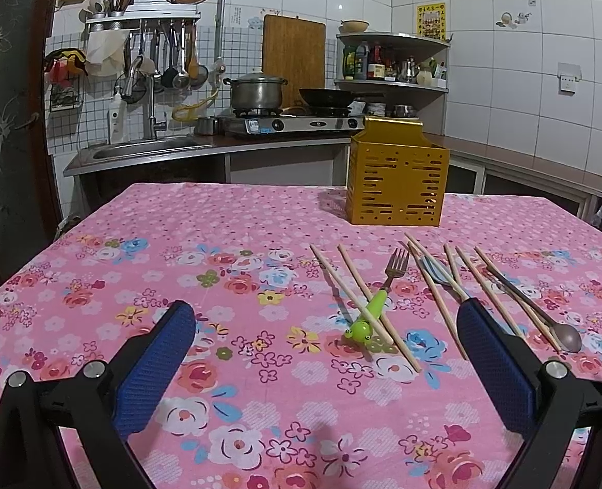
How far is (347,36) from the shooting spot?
1.695 m

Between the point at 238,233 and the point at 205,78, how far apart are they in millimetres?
1370

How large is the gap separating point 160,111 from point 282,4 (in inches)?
37.93

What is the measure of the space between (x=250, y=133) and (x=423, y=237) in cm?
95.6

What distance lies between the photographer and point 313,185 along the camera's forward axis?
58.88 inches

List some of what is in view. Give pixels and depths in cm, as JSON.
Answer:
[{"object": "green handle", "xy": [373, 308], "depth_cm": 28.0}, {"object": "yellow slotted utensil holder", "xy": [395, 180], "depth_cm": 46.4}, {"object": "blue spoon", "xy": [440, 277], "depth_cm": 33.7}, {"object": "dark metal spoon", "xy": [543, 316], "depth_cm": 25.9}, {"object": "pink flowered cloth", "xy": [201, 277], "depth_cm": 34.0}, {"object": "pot", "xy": [255, 91], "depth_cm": 128.4}]

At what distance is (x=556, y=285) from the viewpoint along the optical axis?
31.6cm

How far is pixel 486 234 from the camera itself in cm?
45.7

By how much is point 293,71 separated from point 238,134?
2.322 feet

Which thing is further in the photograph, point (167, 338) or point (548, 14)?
point (548, 14)

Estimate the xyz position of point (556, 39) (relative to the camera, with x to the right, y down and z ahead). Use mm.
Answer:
(1367, -1071, 1019)

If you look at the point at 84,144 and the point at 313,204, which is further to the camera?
the point at 84,144

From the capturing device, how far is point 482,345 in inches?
3.42

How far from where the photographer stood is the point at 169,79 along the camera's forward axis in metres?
1.273

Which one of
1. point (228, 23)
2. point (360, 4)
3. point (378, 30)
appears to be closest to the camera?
point (228, 23)

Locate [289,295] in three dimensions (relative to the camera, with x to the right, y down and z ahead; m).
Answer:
(-0.011, 0.051, 0.318)

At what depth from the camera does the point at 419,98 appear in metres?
1.934

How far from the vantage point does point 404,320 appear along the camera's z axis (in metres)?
0.284
